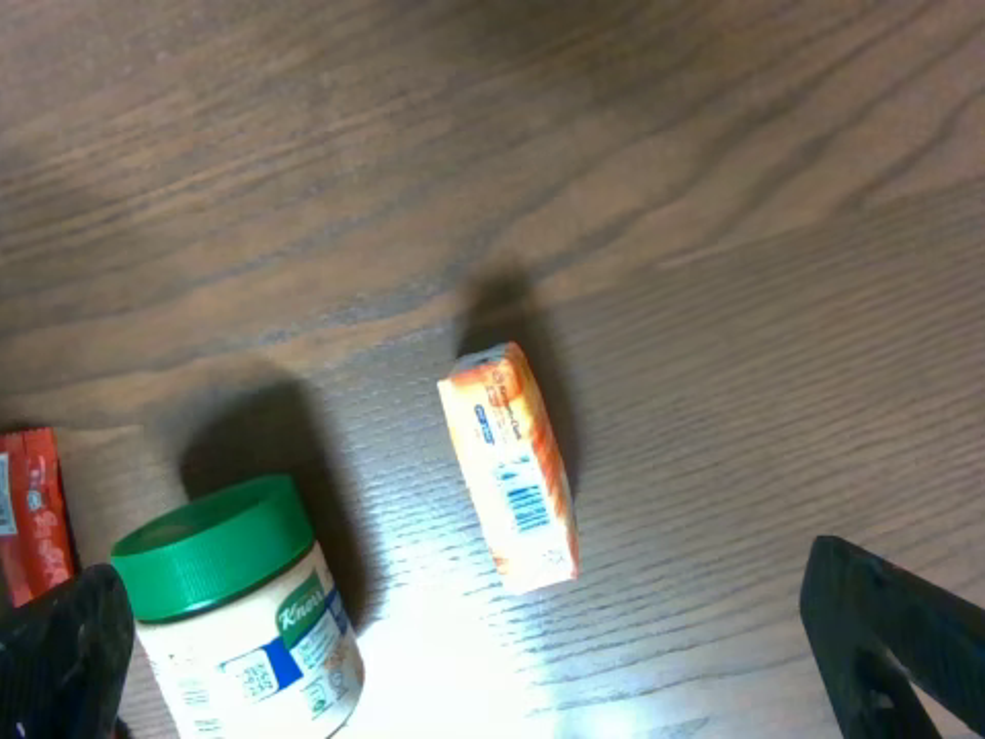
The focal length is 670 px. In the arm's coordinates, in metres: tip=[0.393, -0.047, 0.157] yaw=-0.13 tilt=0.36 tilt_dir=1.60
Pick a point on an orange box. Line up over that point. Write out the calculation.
Orange box: at (511, 464)
Going straight down, the gripper lands at: (472, 451)
Error right in the picture ≈ 0.013 m
Error up in the picture ≈ -0.004 m
Picture right, in the arm's axes = (cos(yaw), sin(yaw)) = (cos(-0.13), sin(-0.13)) = (0.992, -0.130)
Picture up, in the arm's axes = (-sin(yaw), cos(yaw)) = (0.130, 0.992)
Move = error right × picture right + error up × picture up = 0.013 × (0.992, -0.130) + (-0.004) × (0.130, 0.992) = (0.012, -0.006) m
Goal = tip + move = (0.393, -0.047) + (0.012, -0.006) = (0.405, -0.053) m
Distance to move = √(0.012² + (-0.006)²) = 0.013 m
Lined up before the move (within 0.02 m)? 0.013 < 0.02, so yes
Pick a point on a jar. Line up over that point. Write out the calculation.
Jar: at (243, 625)
Going straight down, the gripper lands at: (472, 451)
Error right in the picture ≈ -0.071 m
Error up in the picture ≈ -0.056 m
Picture right, in the arm's axes = (cos(yaw), sin(yaw)) = (cos(-0.13), sin(-0.13)) = (0.992, -0.130)
Picture up, in the arm's axes = (-sin(yaw), cos(yaw)) = (0.130, 0.992)
Move = error right × picture right + error up × picture up = -0.071 × (0.992, -0.130) + (-0.056) × (0.130, 0.992) = (-0.078, -0.046) m
Goal = tip + move = (0.393, -0.047) + (-0.078, -0.046) = (0.315, -0.093) m
Distance to move = √((-0.078)² + (-0.046)²) = 0.091 m
Lined up before the move (within 0.02 m)? 0.091 ≥ 0.02, so no
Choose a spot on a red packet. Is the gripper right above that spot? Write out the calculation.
Red packet: at (15, 458)
Going straight down, the gripper lands at: (472, 451)
Error right in the picture ≈ -0.185 m
Error up in the picture ≈ -0.016 m
Picture right, in the arm's axes = (cos(yaw), sin(yaw)) = (cos(-0.13), sin(-0.13)) = (0.992, -0.130)
Picture up, in the arm's axes = (-sin(yaw), cos(yaw)) = (0.130, 0.992)
Move = error right × picture right + error up × picture up = -0.185 × (0.992, -0.130) + (-0.016) × (0.130, 0.992) = (-0.186, 0.008) m
Goal = tip + move = (0.393, -0.047) + (-0.186, 0.008) = (0.207, -0.039) m
Distance to move = √((-0.186)² + 0.008²) = 0.186 m
Lined up (within 0.02 m)? 0.186 ≥ 0.02, so no
